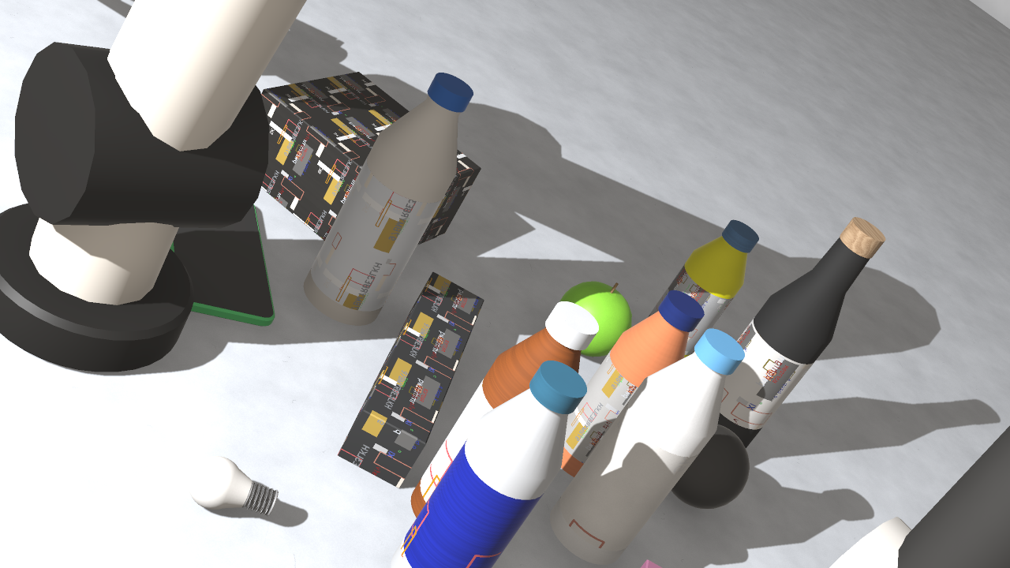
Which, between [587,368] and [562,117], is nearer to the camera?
[587,368]

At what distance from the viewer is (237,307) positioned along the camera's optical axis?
2.971 ft

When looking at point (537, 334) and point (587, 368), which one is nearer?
point (537, 334)

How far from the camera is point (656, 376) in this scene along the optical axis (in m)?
0.839

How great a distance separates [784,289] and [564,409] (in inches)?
14.66

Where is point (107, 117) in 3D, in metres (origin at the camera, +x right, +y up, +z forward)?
(-0.220, 0.092, 0.705)

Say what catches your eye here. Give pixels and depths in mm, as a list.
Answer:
- box (413, 382): 873 mm

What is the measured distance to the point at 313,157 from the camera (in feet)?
3.374

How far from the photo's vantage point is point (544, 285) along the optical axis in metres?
1.165

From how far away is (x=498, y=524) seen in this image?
2.416ft

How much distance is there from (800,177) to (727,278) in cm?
69.3

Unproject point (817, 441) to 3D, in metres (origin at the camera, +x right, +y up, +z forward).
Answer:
(0.290, -0.146, 1.180)

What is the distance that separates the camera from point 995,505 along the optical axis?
0.668 m

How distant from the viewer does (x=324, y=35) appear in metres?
1.367

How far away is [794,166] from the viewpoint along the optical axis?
178.5cm

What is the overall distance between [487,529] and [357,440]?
136 millimetres

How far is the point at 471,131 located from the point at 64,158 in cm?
67.1

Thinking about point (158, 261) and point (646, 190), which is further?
point (646, 190)
